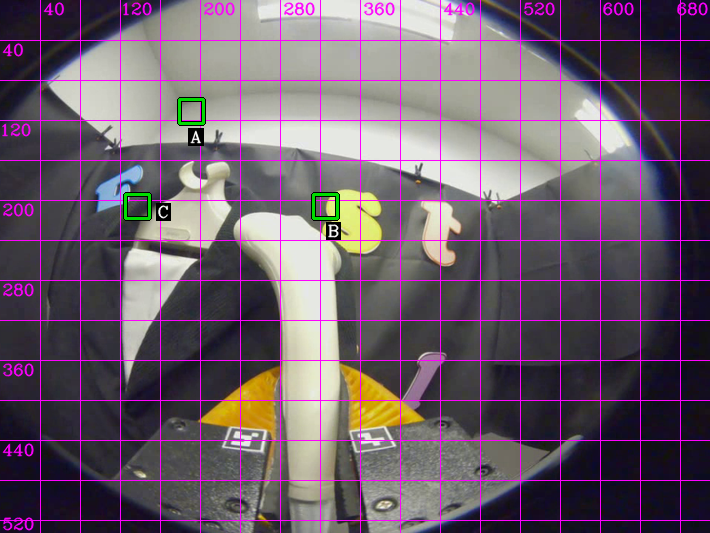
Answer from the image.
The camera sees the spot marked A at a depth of 46.7 inches.
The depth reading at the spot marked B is 29.1 inches.
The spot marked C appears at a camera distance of 7.5 inches.
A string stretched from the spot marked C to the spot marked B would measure 23.1 inches.
